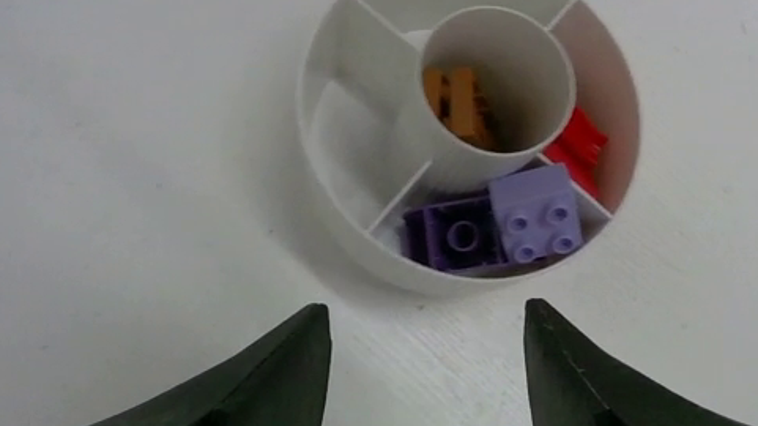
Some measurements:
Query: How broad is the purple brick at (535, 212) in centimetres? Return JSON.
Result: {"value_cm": 3.2}
